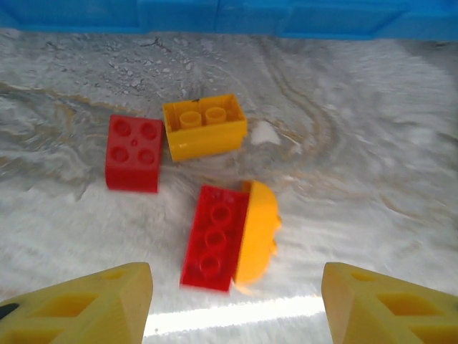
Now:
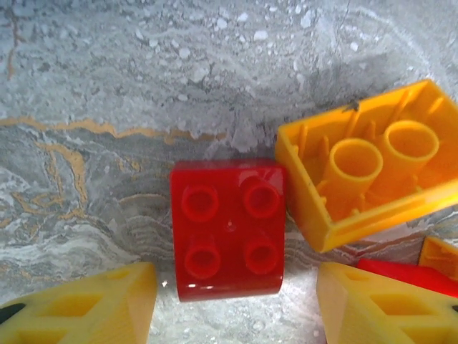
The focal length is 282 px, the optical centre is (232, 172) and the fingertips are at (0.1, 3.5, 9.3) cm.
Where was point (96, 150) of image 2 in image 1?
[80, 110]
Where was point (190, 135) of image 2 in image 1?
[127, 109]
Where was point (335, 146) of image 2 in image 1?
[183, 113]
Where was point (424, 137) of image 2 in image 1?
[221, 112]
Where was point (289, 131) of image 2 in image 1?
[166, 105]
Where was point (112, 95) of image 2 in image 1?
[93, 86]
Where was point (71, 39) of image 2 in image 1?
[79, 60]
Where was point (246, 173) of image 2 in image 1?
[145, 120]
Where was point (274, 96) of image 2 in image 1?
[170, 97]
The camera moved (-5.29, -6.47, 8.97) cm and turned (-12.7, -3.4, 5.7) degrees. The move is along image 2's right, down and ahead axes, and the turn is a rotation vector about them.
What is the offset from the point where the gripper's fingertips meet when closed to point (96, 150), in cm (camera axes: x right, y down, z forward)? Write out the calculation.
Match in image 1: (80, 110)
Lens distortion: small
With the camera's turn undone = (80, 110) rotated by (12.7, 3.4, -5.7) degrees = (83, 59)
Shift in y = 59 − 150 = -91 px
Pixels from centre = 59 − 172 = -113 px
Depth = (focal length × move down − pixels from centre × move ahead) ÷ shift = (282 × (-6.47) − (-113) × 8.97) ÷ (-91) = (-1824.54 − (-1013.61)) ÷ (-91) = -810.93 ÷ (-91) = 8.9 cm
Right of the camera = (x − centre x) × depth ÷ focal length = (96 − 232) × 8.9 ÷ 282 = -4.3 cm
Down from the camera = (y − centre y) × depth ÷ focal length = (150 − 172) × 8.9 ÷ 282 = -0.7 cm
From the fingertips = (right, down, depth) − fingertips = (-4.3, -0.7, 8.9) − (0.1, 3.5, 9.3) = (-4.4, -4.2, -0.4) cm
Would the fingertips close on that exact spot? no
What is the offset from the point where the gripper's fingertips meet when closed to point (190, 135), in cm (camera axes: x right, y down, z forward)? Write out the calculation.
Match in image 1: (127, 109)
Lens distortion: small
With the camera's turn undone = (127, 109) rotated by (12.7, 3.4, -5.7) degrees = (130, 52)
Shift in y = 52 − 135 = -83 px
Pixels from centre = 52 − 172 = -120 px
Depth = (focal length × move down − pixels from centre × move ahead) ÷ shift = (282 × (-6.47) − (-120) × 8.97) ÷ (-83) = (-1824.54 − (-1076.4)) ÷ (-83) = -748.14 ÷ (-83) = 9.0 cm
Right of the camera = (x − centre x) × depth ÷ focal length = (190 − 232) × 9.0 ÷ 282 = -1.3 cm
Down from the camera = (y − centre y) × depth ÷ focal length = (135 − 172) × 9.0 ÷ 282 = -1.2 cm
From the fingertips = (right, down, depth) − fingertips = (-1.3, -1.2, 9.0) − (0.1, 3.5, 9.3) = (-1.4, -4.7, -0.3) cm
Would the fingertips close on that exact spot? no
